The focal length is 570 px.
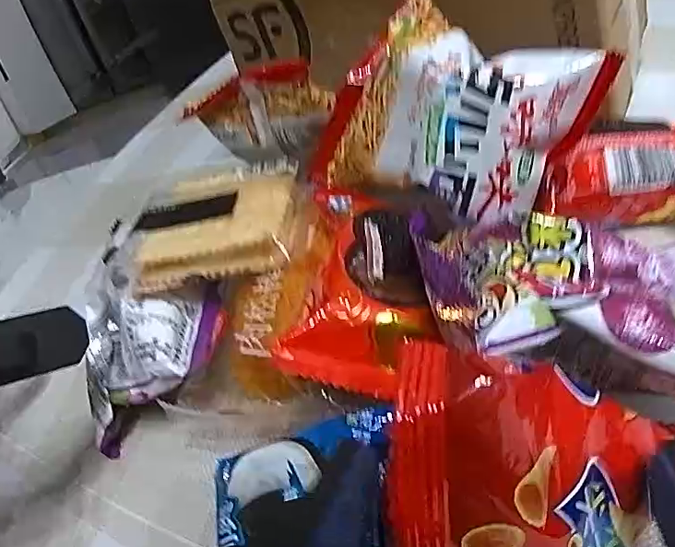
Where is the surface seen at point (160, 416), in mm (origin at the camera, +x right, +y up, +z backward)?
(-82, -61, -242)

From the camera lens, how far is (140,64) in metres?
2.32

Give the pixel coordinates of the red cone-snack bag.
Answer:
(521, 503)

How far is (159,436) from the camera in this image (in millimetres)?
234

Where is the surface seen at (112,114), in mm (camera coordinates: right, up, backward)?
(-1199, 800, -2685)

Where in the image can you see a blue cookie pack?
[271,475]

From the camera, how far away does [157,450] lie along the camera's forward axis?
0.23 meters

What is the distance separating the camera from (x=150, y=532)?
20.1 centimetres

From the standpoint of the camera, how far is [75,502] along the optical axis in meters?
0.24

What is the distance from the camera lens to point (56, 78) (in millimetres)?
2603

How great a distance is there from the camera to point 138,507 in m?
0.21

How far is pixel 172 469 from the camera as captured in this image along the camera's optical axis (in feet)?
0.72
